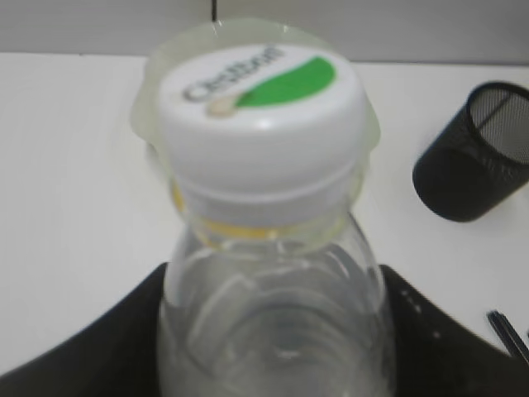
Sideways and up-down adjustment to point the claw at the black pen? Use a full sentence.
Getting the TCP in line with the black pen takes 19.8 centimeters to the right and 16.5 centimeters down.
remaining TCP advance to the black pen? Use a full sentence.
To be level with the black pen, the gripper must still advance 16.7 centimeters.
